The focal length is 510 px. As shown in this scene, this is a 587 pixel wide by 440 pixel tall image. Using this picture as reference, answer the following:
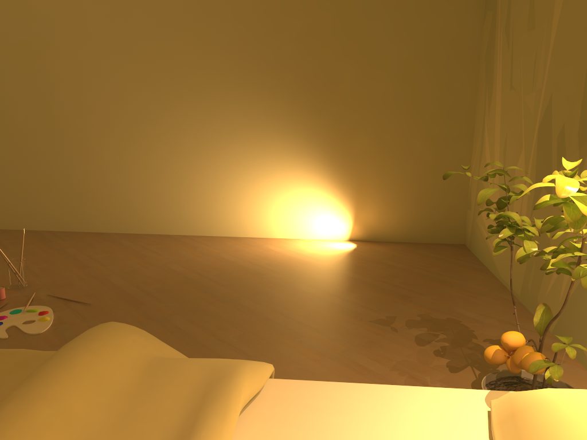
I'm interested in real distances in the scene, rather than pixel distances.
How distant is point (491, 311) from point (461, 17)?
7.03ft

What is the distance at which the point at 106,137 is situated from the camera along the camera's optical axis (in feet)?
13.0

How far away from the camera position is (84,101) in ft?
12.8

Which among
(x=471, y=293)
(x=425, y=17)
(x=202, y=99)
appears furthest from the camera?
(x=202, y=99)

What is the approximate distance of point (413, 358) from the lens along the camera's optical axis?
2082 mm

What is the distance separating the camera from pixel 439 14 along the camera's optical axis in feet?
11.7

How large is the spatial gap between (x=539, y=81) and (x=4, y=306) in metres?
2.92

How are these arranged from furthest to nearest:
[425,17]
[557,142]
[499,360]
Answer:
[425,17], [557,142], [499,360]

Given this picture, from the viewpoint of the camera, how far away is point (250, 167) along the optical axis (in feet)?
12.8

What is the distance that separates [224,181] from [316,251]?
92 centimetres

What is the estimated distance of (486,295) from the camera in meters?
2.81

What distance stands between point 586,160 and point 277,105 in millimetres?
2262

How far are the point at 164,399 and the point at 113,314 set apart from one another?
161 centimetres

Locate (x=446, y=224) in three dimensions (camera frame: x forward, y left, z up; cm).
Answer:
(389, -117, -4)

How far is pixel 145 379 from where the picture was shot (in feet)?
3.55

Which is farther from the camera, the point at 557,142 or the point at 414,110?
the point at 414,110

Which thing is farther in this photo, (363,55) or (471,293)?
(363,55)

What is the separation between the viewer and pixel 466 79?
12.0 ft

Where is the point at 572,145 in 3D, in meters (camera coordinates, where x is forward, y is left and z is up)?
(2.18, -1.20, 0.32)

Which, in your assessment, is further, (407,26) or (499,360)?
(407,26)

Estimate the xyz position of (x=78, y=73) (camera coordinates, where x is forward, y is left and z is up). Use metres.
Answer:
(3.87, 1.64, 1.11)

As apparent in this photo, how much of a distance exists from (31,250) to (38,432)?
3099 millimetres

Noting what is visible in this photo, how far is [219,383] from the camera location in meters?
1.02
